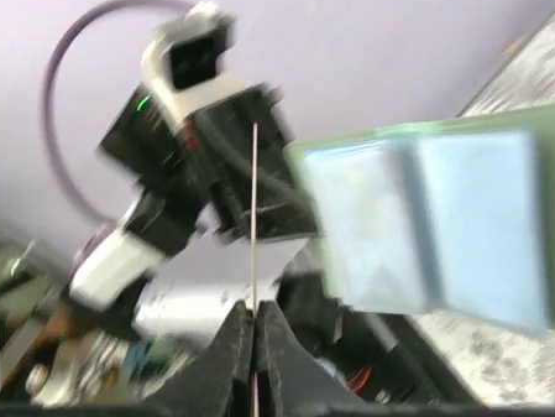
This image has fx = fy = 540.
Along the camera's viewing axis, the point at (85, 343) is 1.450m out.
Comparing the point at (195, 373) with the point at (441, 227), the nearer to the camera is the point at (195, 373).
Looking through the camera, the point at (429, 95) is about 0.896m away.
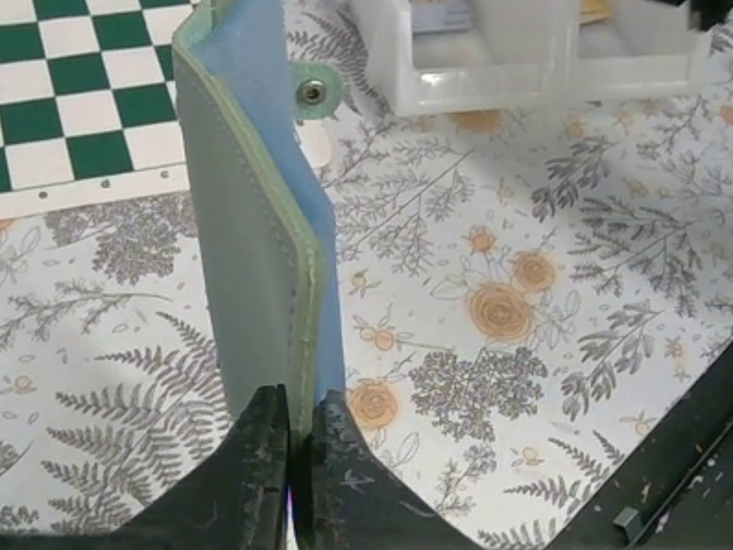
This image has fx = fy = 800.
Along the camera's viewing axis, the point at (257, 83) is 0.150m out.
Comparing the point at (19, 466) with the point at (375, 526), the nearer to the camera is the point at (375, 526).
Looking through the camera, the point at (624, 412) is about 0.465m away.
